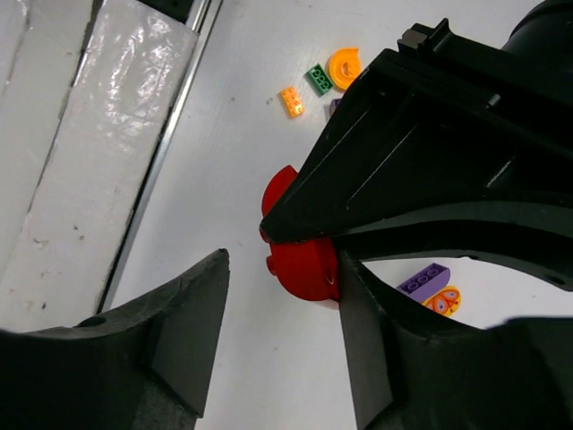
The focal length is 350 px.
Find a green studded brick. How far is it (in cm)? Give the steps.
Position in the image: (320, 78)
Edges: (312, 68), (327, 91)
Apparent size = √((327 - 312)² + (91 - 68)²) = 27 px
Physical size ≈ 3.1 cm
Distance from the camera = focal length × physical size / apparent size = 350 × 3.1 / 27 = 40.2 cm
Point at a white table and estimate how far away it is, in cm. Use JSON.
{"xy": [225, 161], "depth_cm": 39.2}
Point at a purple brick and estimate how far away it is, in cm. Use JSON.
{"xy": [423, 282], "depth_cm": 44.2}
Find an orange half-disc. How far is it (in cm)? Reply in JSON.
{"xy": [342, 67], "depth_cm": 40.9}
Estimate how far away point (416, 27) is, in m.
0.129
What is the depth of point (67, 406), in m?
0.050
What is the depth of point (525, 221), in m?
0.104
